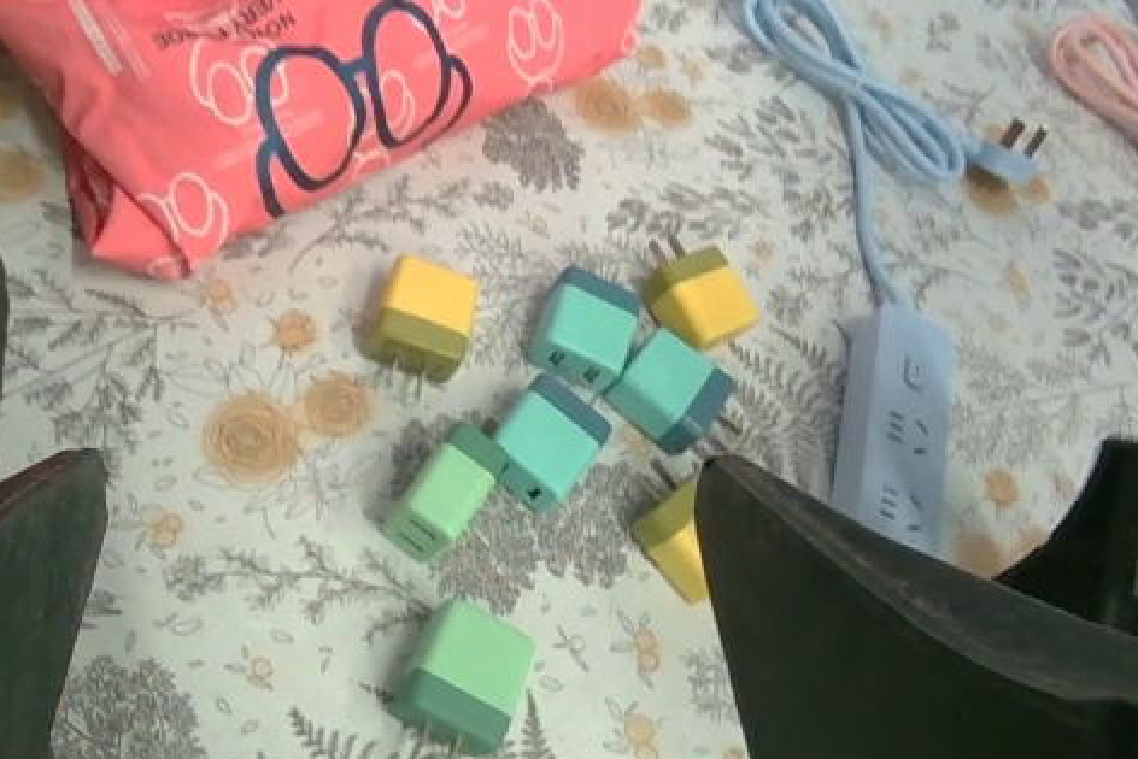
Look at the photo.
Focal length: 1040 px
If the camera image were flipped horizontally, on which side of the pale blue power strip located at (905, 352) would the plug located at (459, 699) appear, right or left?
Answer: Right.
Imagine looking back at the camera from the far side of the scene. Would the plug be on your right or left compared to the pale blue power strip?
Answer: Right.
